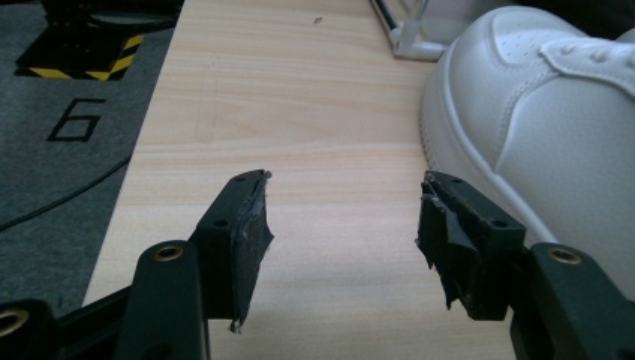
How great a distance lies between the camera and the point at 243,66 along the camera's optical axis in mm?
220

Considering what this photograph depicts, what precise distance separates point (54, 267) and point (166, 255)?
0.866 metres

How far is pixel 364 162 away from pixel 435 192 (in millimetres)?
82

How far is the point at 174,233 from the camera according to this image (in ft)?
0.444

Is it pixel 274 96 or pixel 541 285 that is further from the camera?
pixel 274 96

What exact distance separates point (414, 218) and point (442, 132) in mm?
50

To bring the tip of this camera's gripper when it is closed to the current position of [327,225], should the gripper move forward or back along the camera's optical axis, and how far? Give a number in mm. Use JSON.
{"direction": "forward", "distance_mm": 34}

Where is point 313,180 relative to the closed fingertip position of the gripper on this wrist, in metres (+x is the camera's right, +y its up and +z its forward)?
(-0.011, 0.007, 0.050)

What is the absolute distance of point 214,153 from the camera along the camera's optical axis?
0.547 ft

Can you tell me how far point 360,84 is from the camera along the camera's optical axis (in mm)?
224

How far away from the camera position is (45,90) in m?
1.061

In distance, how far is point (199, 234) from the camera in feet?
0.230

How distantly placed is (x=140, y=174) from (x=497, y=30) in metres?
0.200

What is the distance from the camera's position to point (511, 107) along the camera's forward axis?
0.137 metres

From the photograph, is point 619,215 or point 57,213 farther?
point 57,213

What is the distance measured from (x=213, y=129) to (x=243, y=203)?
11.0cm

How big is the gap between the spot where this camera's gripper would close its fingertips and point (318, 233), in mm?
36

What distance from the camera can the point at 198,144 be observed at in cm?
17.0

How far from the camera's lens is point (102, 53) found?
3.921 ft

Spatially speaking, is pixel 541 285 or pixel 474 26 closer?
pixel 541 285

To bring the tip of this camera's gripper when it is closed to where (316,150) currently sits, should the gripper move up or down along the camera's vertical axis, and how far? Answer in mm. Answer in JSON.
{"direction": "up", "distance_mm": 23}

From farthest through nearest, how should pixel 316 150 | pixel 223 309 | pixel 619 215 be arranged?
1. pixel 316 150
2. pixel 619 215
3. pixel 223 309

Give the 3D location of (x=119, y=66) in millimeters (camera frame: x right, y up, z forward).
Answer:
(-718, 410, 1168)

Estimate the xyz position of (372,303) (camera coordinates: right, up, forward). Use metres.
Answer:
(0.021, -0.048, 0.127)

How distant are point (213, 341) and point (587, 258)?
10.9 centimetres

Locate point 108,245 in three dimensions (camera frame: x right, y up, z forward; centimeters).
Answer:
(-8.3, -2.6, 12.8)

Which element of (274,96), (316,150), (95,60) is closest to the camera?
(316,150)
